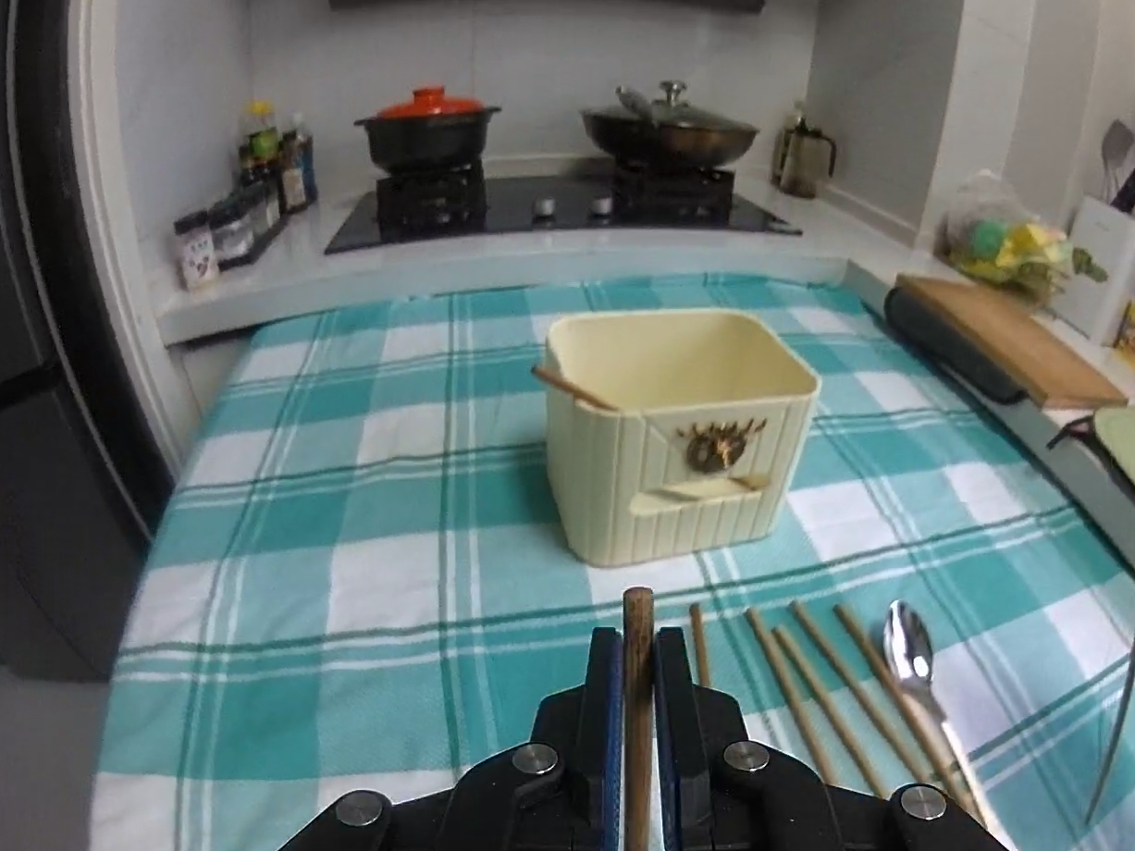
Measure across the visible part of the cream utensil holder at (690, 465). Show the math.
True size ≈ 17.5 cm
Opposite edges: (680, 310), (687, 552)
Size in the image = √((687 − 680)² + (552 − 310)²) = 242 px
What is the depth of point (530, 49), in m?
0.88
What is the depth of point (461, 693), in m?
0.30
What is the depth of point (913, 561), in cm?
39.8
